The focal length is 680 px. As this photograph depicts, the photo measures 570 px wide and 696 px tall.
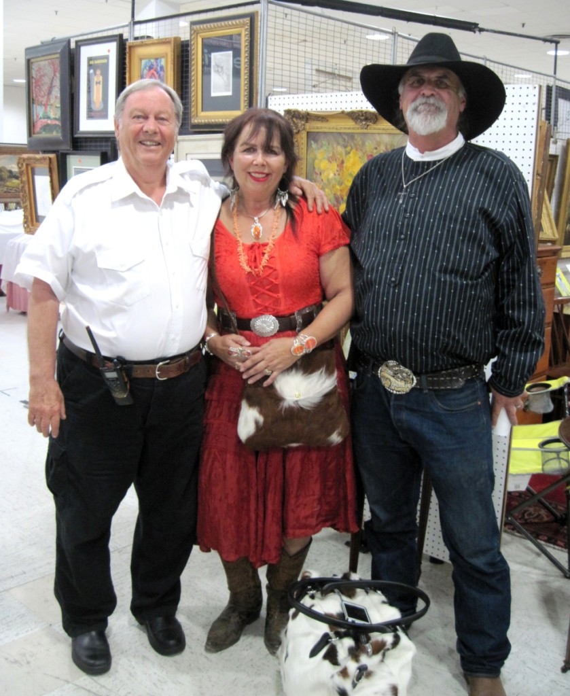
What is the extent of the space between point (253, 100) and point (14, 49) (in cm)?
1260

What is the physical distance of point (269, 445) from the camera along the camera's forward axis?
5.99 ft

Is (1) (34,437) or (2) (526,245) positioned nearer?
(2) (526,245)

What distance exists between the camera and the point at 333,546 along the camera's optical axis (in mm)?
2771

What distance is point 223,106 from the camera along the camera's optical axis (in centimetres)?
320

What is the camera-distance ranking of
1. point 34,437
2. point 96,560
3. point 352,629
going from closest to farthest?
point 352,629 < point 96,560 < point 34,437

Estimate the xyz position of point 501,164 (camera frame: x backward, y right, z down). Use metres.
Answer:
(-1.67, 0.53, -0.45)

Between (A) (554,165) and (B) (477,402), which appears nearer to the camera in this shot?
(B) (477,402)

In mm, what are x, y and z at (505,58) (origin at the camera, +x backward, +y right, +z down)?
(-11750, 3822, -5016)

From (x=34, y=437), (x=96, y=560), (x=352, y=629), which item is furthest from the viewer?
(x=34, y=437)

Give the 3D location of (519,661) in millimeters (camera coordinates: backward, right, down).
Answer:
(-2076, 717, 959)

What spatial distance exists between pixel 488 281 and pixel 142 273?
0.87 m

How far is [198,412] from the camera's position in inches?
75.8

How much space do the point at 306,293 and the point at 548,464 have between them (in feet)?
4.18

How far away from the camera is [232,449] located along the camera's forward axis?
1918mm

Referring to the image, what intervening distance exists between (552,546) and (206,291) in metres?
1.84

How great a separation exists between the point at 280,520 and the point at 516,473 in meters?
1.06

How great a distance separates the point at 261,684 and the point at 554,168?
3.62m

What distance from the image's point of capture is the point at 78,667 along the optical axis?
6.57ft

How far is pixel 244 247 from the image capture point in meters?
1.83

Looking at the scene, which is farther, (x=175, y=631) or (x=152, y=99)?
(x=175, y=631)

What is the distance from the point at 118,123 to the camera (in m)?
1.77

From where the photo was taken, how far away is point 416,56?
174 centimetres
